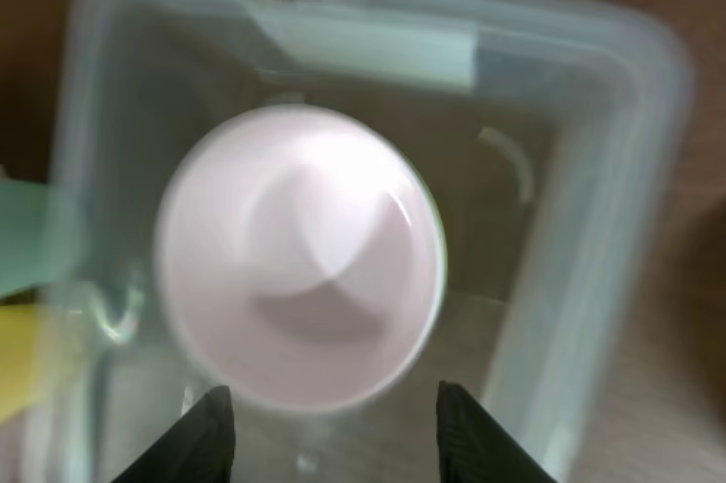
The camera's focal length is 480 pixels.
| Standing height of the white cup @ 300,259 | 72 millimeters. |
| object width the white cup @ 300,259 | 123 millimeters. |
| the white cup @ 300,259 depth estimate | 239 millimeters. |
